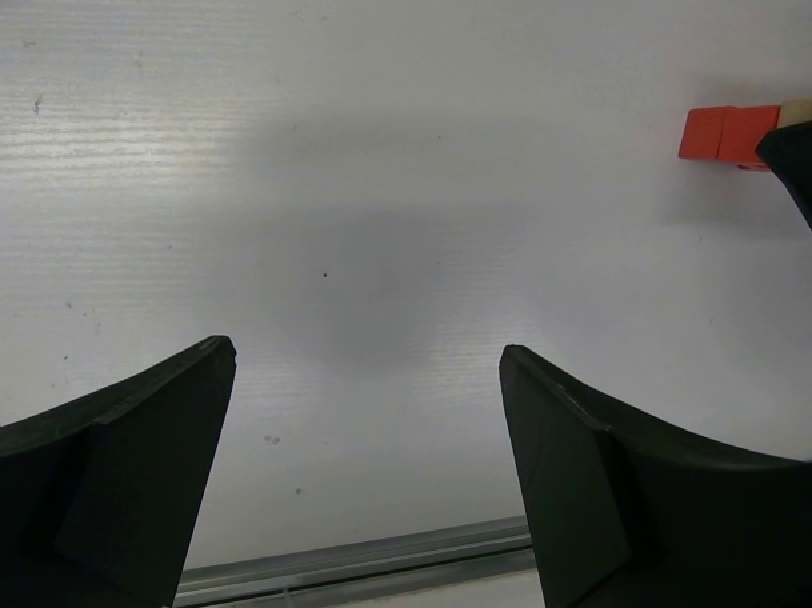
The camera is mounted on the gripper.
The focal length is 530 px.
[request] How far to the side of the end effector does the tan block @ <795, 111> lie?
[reply] 0.21 m to the right
[request] Tell me the along-axis distance from the gripper's tips to the tan block @ <795, 111>.
[reply] Around 0.16 m
